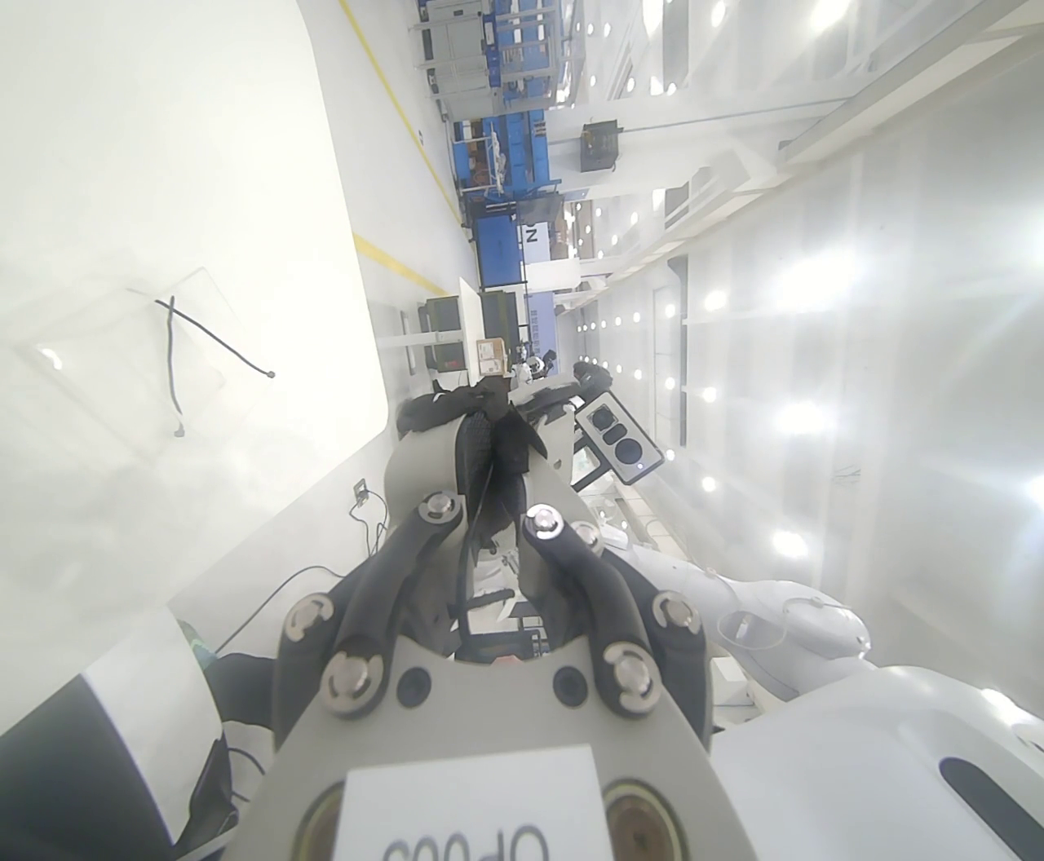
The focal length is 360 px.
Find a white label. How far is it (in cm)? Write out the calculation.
Location: (534, 805)
Endpoints: (343, 803), (602, 803)
Apparent size = 602 - 343 = 259 px
True size ~ 3.4 cm
Depth = focal length * true size / apparent size = 360 * 3.4 / 259 = 4.7 cm
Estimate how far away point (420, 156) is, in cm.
355.7
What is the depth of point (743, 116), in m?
3.98
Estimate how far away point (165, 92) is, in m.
0.27
